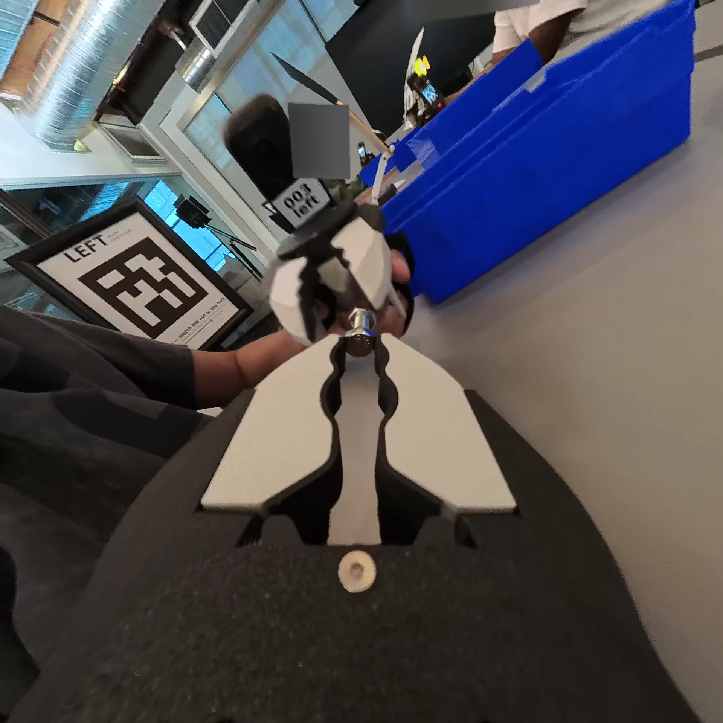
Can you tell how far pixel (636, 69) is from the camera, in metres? About 0.242 metres from the camera.
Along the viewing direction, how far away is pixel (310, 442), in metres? Roughly 0.077 metres from the viewpoint.
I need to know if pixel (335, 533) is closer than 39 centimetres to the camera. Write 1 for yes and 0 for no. 1
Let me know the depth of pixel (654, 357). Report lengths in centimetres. The depth is 16.6 centimetres.
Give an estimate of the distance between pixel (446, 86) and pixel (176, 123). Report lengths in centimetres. About 351.8 centimetres.
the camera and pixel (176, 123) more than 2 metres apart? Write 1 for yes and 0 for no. 1
